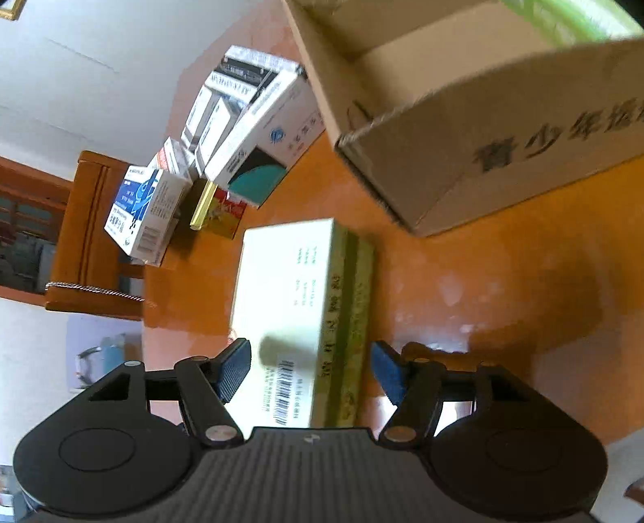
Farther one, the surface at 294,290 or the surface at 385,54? surface at 385,54
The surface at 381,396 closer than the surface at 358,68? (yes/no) yes
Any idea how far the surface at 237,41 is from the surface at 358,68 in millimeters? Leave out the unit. 381
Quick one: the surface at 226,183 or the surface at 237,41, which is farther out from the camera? surface at 237,41
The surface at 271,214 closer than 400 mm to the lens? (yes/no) yes
